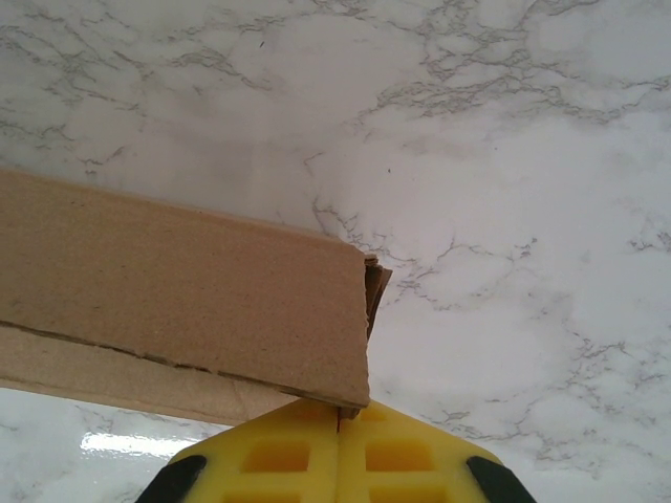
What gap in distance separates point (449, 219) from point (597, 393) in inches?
6.07

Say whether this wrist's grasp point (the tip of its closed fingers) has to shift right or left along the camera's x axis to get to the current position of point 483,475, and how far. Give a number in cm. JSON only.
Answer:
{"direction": "right", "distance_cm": 2.1}

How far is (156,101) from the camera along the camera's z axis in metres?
0.261

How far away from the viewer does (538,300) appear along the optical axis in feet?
0.887

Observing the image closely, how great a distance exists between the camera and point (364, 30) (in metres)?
0.261

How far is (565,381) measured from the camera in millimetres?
273

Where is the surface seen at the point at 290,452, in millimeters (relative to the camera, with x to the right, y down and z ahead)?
(-8, 34, 71)

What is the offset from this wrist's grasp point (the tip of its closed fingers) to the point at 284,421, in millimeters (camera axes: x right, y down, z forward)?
(-10, -5, -18)

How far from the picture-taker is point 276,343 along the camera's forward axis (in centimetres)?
8.0

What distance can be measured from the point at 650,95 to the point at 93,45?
0.360m

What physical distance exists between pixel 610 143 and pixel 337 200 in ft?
0.600

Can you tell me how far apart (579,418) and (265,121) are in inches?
11.24

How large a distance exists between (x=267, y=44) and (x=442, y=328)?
215 mm

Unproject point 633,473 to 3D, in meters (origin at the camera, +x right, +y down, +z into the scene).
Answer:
(0.202, 0.147, 0.276)

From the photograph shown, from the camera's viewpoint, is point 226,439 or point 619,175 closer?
point 226,439

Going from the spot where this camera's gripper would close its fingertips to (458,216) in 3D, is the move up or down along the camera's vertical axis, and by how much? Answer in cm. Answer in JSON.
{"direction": "up", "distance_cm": 6.1}

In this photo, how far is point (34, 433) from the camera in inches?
10.53

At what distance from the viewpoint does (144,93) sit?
0.261 metres

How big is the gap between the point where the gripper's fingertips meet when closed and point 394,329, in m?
0.181

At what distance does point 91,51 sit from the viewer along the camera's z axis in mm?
259

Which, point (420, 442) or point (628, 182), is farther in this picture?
point (628, 182)

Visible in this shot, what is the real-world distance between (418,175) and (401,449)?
0.217 m

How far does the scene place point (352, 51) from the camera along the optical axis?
0.262m

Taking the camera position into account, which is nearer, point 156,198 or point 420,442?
point 420,442

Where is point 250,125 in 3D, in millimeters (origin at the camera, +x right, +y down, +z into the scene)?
(-54, -83, 263)
